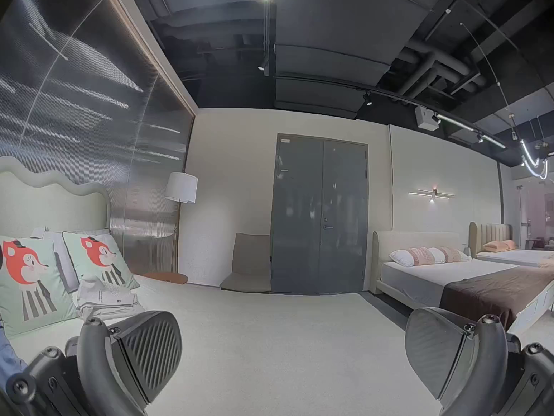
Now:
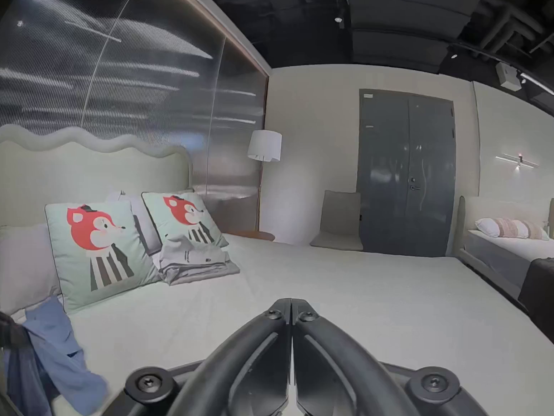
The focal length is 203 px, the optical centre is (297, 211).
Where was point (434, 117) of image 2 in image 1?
[348, 159]
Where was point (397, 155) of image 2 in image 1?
[310, 197]
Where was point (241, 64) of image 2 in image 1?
[169, 101]
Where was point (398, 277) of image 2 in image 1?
[291, 316]
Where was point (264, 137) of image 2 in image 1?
[181, 180]
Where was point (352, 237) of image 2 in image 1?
[262, 278]
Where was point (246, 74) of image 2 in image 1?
[173, 111]
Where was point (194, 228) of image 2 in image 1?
[107, 270]
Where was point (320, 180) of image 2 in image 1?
[236, 221]
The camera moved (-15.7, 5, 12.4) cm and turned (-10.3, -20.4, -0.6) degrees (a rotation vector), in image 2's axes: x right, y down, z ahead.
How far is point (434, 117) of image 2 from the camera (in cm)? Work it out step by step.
Same point in image 1: (348, 159)
Lens distortion: too large to triangulate
Estimated depth: about 223.4 cm
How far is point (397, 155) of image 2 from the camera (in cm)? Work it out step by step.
Same point in image 1: (310, 197)
Lens distortion: too large to triangulate
Estimated depth: about 245.2 cm
